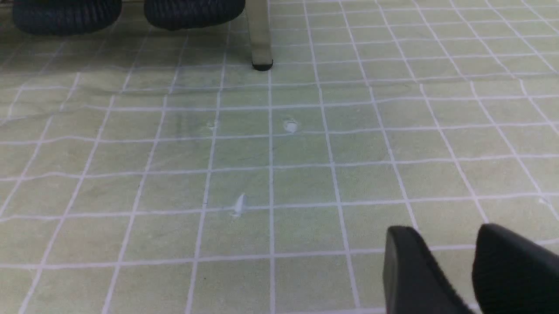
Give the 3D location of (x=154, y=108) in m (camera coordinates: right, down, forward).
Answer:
(-0.122, -0.051, 0.363)

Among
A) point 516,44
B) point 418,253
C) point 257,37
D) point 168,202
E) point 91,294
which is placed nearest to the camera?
point 418,253

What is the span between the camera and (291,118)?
0.35 meters

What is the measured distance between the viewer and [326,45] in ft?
1.46

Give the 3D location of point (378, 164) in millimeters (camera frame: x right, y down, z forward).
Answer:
(71, 0, 309)

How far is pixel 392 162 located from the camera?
1.017ft

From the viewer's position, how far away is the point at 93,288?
0.24m

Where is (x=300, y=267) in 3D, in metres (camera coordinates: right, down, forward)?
(0.008, 0.065, 0.246)

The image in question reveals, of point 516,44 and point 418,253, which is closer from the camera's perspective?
point 418,253

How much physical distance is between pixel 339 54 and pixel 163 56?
0.19m

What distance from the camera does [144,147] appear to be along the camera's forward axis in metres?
0.33

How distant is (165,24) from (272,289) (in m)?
0.23

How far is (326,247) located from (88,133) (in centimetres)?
22.8

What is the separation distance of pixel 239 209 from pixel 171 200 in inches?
2.00

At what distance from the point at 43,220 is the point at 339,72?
28.8 cm

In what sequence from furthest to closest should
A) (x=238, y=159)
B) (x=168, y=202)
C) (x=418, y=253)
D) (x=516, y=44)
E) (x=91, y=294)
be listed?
(x=516, y=44), (x=238, y=159), (x=168, y=202), (x=91, y=294), (x=418, y=253)

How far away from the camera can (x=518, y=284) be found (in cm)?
8.6

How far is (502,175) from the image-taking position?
298mm

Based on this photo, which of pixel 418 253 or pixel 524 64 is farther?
pixel 524 64

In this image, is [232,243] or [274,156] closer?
[232,243]

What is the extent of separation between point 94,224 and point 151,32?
285 mm

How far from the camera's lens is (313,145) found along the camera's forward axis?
32.6cm

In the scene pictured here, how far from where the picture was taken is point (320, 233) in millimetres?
264
